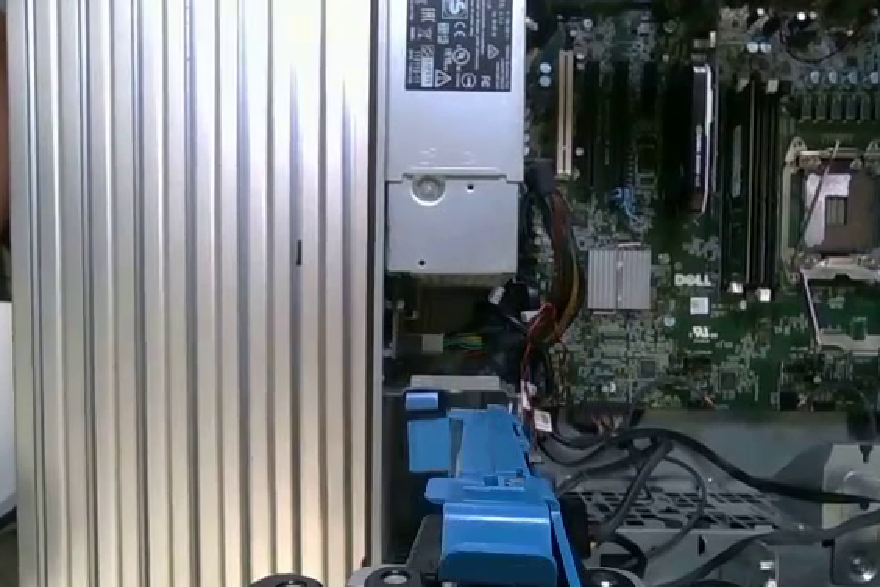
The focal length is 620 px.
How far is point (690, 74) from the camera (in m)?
0.375
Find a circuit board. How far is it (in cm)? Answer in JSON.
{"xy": [716, 330], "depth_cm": 44.4}
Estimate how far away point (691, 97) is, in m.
0.371
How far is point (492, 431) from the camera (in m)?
0.196
